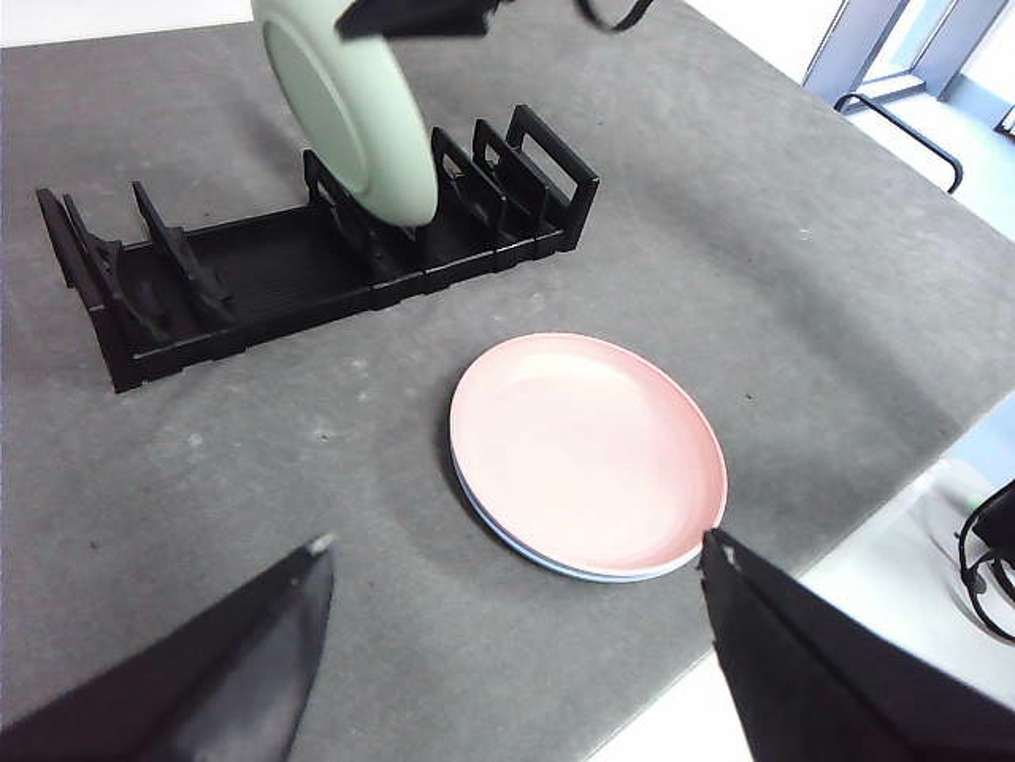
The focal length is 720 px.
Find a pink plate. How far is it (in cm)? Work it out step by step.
Position in the image: (582, 451)
Edge pixels: (456, 389), (717, 520)
Size in the image = sqrt((717 - 456)**2 + (520 - 389)**2) = 292 px
Actual size ~ 20.1 cm
Depth = focal length * actual size / size in the image = 720 * 20.1 / 292 = 49.6 cm
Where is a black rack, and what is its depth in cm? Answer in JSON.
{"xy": [178, 300], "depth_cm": 52.2}
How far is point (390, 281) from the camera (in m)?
0.56
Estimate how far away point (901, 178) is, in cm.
91.6
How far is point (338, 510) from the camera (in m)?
0.46
